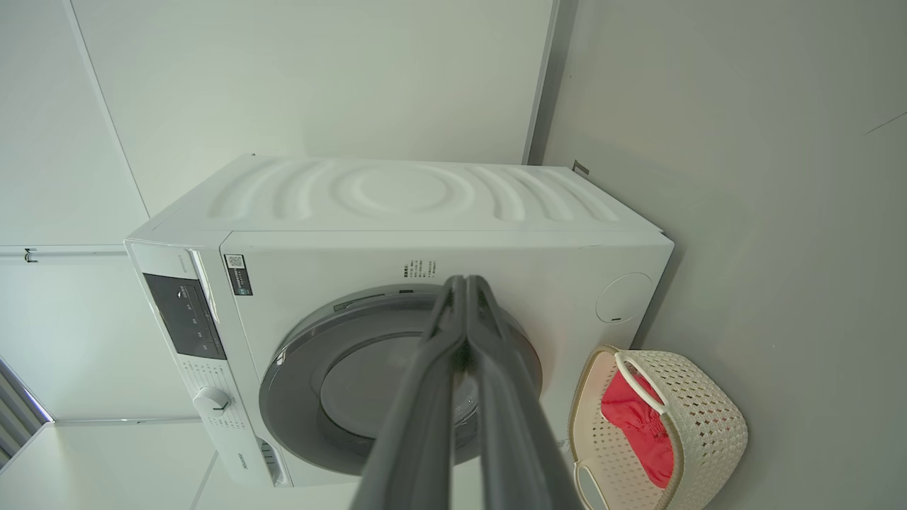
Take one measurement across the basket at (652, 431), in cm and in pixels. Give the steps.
Physical span: about 25.5 cm
Endpoints: (569, 423), (746, 442)
Span in pixels = sqrt((746 - 569)^2 + (442 - 423)^2) = 178 px
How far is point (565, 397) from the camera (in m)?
0.633
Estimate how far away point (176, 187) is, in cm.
92.3
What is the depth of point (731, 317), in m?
0.449
